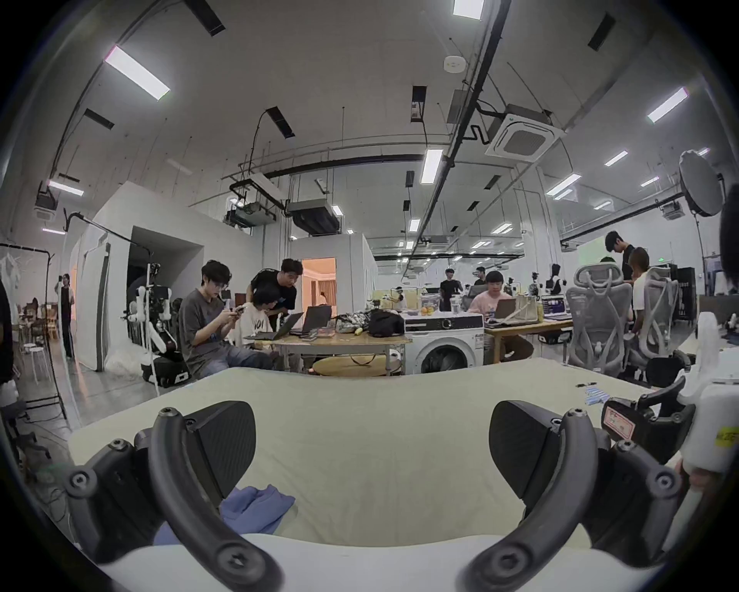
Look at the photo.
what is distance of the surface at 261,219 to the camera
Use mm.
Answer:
Somewhere near 5468 mm.
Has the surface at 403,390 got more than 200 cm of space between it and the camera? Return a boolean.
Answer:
False
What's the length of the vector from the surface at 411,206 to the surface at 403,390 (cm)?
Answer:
It's about 879.0 cm.
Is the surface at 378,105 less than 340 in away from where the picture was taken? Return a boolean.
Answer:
True
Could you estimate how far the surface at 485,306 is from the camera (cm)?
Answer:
Maybe 218.8 cm.
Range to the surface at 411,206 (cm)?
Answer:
850.0 cm.
